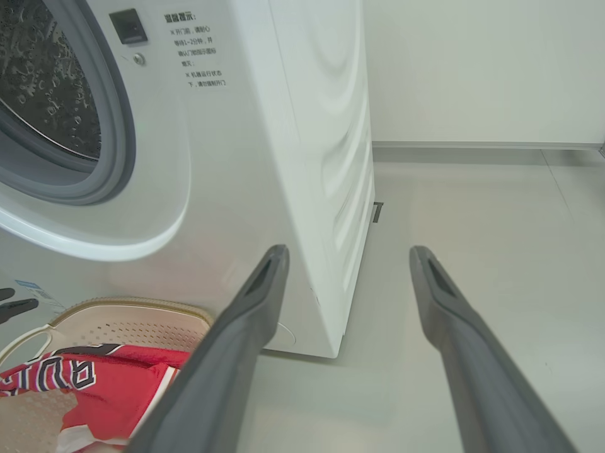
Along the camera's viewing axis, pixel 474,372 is 5.9 cm out.
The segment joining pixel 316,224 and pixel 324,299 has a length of 9.8 cm.
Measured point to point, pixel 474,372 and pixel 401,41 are 73.9 cm apart.
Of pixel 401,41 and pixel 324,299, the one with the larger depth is pixel 401,41.
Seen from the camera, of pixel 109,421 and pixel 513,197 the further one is pixel 513,197.
